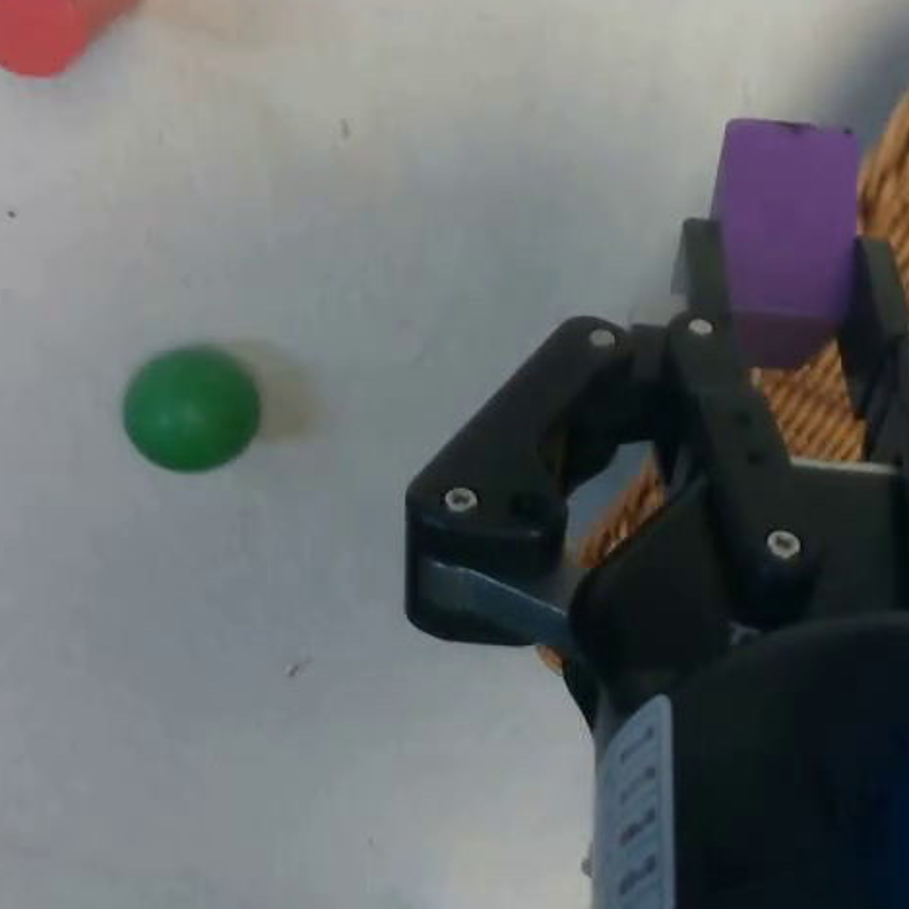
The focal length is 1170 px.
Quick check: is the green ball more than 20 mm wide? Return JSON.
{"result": true}

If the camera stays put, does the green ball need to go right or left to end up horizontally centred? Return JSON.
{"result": "right"}

